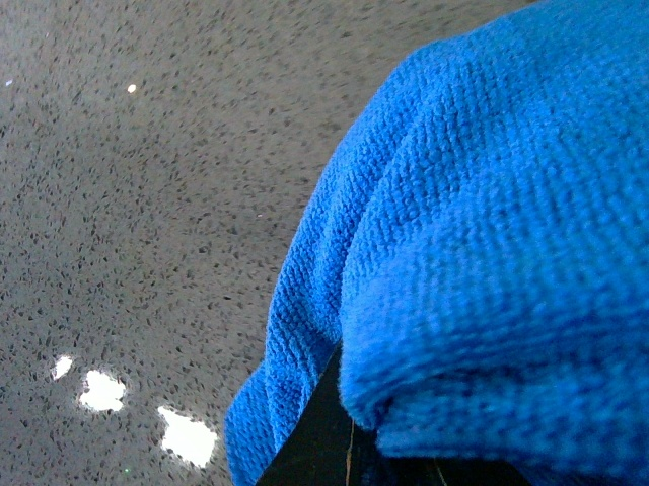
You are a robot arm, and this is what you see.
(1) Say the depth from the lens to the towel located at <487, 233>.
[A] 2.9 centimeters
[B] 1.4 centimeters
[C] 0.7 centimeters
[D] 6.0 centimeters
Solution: [D] 6.0 centimeters
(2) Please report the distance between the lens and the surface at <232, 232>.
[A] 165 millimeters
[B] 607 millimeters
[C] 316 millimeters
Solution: [A] 165 millimeters
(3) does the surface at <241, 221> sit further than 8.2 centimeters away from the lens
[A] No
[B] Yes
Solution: [B] Yes
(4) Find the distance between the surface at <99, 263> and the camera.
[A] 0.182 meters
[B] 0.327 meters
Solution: [A] 0.182 meters
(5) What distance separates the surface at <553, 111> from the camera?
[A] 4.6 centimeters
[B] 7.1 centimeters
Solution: [B] 7.1 centimeters
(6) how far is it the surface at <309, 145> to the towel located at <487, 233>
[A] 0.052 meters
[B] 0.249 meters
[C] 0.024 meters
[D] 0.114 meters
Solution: [D] 0.114 meters
